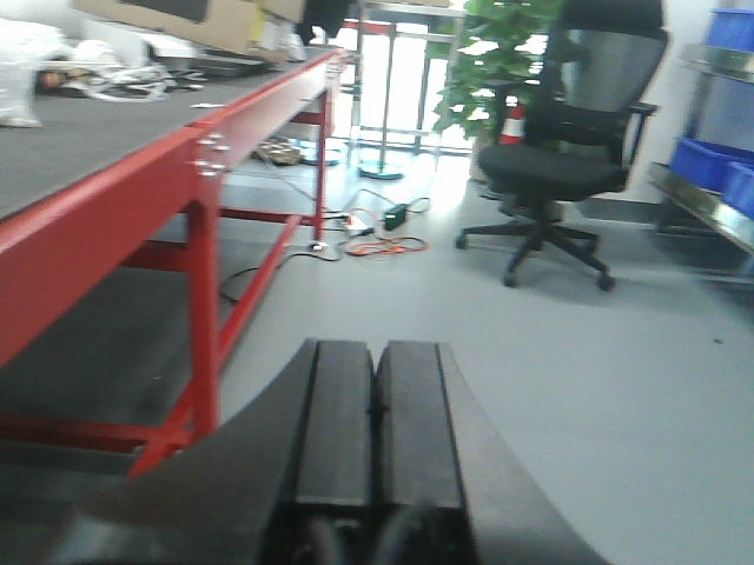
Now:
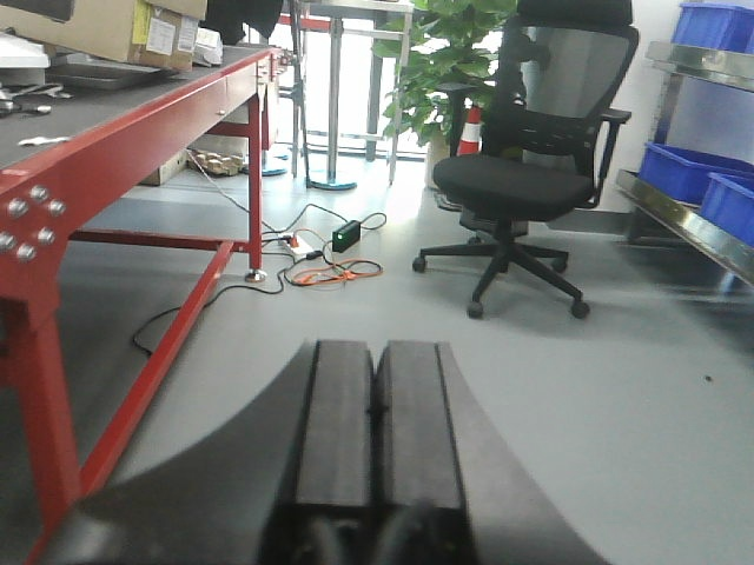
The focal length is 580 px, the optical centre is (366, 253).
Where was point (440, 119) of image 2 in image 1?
[485, 116]
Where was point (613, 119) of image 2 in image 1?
[641, 111]
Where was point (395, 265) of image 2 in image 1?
[439, 242]
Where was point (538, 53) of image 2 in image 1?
[580, 54]
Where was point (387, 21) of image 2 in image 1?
[437, 25]
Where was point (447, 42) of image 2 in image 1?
[495, 45]
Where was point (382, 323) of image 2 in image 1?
[427, 287]
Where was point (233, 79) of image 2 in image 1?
[313, 73]
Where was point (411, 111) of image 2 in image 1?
[458, 108]
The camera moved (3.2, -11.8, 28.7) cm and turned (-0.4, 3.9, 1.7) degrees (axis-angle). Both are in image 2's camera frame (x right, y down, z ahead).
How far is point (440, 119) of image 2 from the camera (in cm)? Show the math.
Same point in image 1: (485, 116)
Lens distortion: small
Without the rotation = (485, 116) rotated by (0.4, -3.9, -1.7) degrees = (440, 110)
Disparity in y = 110 − 119 = -9 px, too small to triangulate
Depth ≈ 306.2 cm
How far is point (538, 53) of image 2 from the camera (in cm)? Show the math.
Same point in image 1: (580, 54)
Lens distortion: small
Without the rotation = (580, 54) rotated by (0.4, -3.9, -1.7) degrees = (531, 48)
Disparity in x = 531 − 538 = -7 px, too small to triangulate
Depth ≈ 217.9 cm
